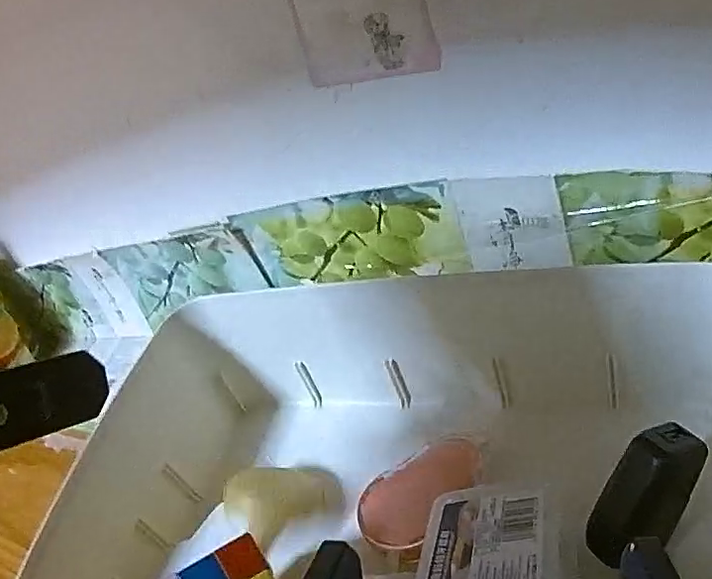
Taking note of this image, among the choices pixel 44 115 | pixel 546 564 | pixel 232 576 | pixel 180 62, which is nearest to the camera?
pixel 546 564

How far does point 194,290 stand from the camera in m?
0.464

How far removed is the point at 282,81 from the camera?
0.319 meters

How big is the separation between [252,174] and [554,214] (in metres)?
0.181

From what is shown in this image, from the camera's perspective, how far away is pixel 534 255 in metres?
0.325

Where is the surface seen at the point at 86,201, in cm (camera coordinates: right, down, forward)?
(-21.4, -7.5, 44.7)

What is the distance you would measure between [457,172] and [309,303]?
10.2 cm

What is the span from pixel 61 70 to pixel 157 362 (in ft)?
0.716

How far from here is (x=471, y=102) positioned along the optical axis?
286mm

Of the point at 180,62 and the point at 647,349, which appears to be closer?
the point at 647,349

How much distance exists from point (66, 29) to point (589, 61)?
320mm

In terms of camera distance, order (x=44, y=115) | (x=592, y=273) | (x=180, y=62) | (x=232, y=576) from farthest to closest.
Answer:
(x=44, y=115) > (x=180, y=62) > (x=592, y=273) > (x=232, y=576)

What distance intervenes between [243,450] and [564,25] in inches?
11.50

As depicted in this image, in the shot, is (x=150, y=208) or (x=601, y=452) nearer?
(x=601, y=452)

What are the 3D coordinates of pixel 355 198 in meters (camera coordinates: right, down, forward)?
(-0.002, -0.052, 0.350)

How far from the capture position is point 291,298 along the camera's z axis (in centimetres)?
32.1

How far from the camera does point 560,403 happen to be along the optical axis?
29.6cm

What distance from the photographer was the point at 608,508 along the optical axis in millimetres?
203

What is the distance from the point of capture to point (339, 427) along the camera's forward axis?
34.8 centimetres

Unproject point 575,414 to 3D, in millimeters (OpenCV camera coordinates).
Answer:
(111, 63, 290)

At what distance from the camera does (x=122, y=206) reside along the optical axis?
43.4 cm

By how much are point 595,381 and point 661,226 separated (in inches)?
3.40

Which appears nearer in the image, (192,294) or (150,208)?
(150,208)
